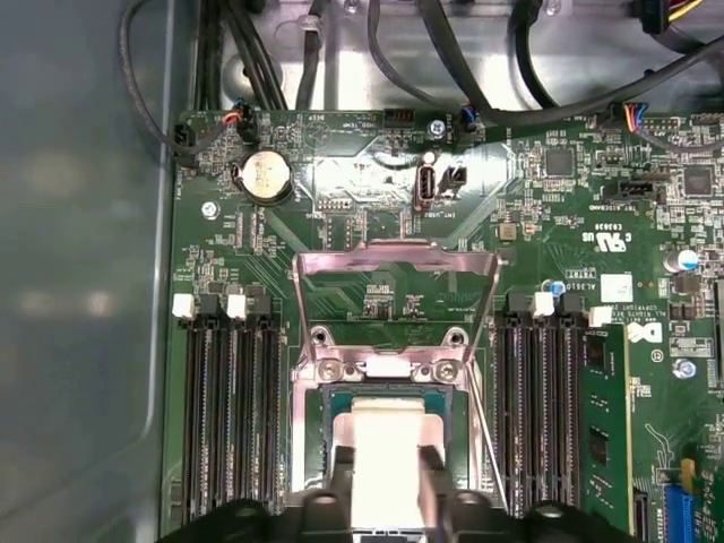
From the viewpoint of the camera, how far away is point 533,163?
0.188 metres

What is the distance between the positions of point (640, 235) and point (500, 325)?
7.1 cm

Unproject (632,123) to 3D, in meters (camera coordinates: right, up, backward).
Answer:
(0.104, 0.059, -0.170)

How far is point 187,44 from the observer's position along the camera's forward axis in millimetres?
202

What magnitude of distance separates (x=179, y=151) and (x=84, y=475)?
0.385 feet

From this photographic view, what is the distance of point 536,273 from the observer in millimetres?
184

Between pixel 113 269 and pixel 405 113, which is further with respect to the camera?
pixel 405 113

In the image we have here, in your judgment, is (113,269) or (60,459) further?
(113,269)

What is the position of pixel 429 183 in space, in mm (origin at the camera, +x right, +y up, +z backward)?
(27, 37, -177)

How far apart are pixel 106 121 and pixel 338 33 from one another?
4.56 inches

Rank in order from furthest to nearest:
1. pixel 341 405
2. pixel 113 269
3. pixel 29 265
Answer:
pixel 341 405 > pixel 113 269 > pixel 29 265

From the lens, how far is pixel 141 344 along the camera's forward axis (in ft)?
0.553

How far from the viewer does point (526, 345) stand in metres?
0.179

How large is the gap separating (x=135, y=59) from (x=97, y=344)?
0.102m

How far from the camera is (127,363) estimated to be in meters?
0.158

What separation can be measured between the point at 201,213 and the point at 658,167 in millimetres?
193

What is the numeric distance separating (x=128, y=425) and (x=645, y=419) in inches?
7.86

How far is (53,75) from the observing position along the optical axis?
0.382 feet

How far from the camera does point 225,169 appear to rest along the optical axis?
0.189 metres

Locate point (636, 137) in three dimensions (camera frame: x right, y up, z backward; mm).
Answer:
(117, 59, -188)

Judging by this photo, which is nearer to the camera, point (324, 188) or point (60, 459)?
point (60, 459)

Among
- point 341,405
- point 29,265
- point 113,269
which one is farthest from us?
point 341,405

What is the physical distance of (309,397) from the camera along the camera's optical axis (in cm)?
17.9
